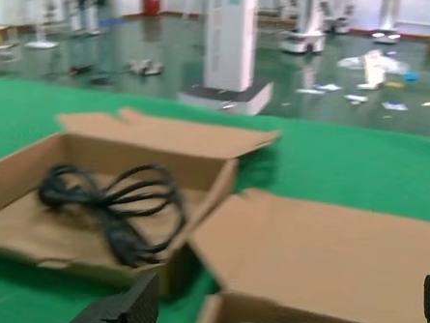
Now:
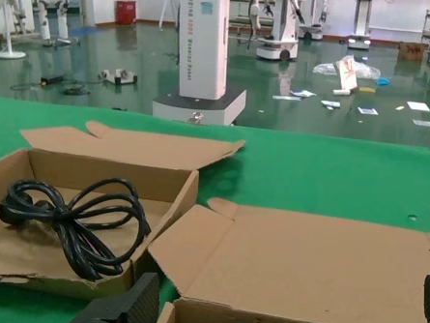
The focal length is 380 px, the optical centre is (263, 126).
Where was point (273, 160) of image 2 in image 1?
[308, 151]
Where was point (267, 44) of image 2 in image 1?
[291, 37]
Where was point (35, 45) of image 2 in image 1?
[64, 36]
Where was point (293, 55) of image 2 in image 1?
[317, 49]
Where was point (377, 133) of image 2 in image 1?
[404, 130]
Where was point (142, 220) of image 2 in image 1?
[179, 208]
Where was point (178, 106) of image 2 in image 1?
[203, 97]
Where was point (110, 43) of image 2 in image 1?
[136, 34]
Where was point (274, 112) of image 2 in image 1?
[298, 106]
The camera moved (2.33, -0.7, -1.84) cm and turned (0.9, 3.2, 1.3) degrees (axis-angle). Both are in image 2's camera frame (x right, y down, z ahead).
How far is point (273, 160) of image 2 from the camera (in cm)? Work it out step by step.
Same point in image 1: (308, 151)
Lens distortion: small
Without the rotation = (308, 151) rotated by (-0.9, -3.2, -1.3) degrees = (287, 156)
Shift in x = 287 - 273 = 14 px
Pixels from centre = 287 - 263 = 24 px
Depth = (focal length * move right - pixels from centre * move ahead) / shift = (380 * 2.33 - 24 * (-1.84)) / 14 = (885.4 - (-44.16)) / 14 = 929.56 / 14 = 66.4 cm
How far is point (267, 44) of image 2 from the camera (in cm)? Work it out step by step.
Same point in image 1: (291, 37)
Lens distortion: small
Without the rotation = (291, 37) rotated by (-0.9, -3.2, -1.3) degrees = (268, 43)
Shift in x = 268 - 267 = 1 px, too small to triangulate
Depth ~ 540.6 cm
